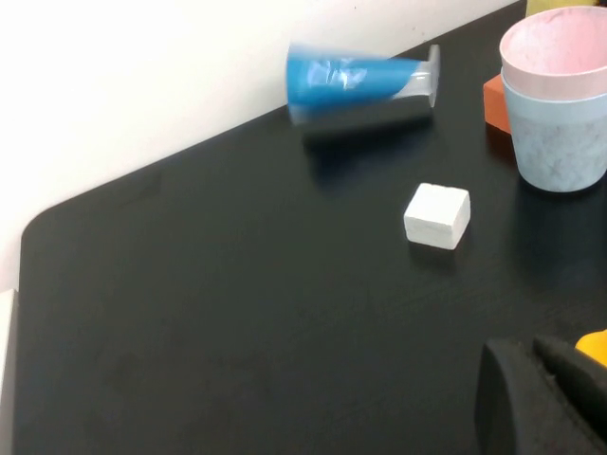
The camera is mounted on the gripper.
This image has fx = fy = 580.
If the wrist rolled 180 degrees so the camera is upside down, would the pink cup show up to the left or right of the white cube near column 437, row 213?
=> Left.
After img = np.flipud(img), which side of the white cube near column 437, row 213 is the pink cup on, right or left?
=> Right.
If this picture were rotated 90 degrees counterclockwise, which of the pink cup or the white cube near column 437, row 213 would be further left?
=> The pink cup.
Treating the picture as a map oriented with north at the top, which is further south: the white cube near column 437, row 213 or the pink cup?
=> The white cube.
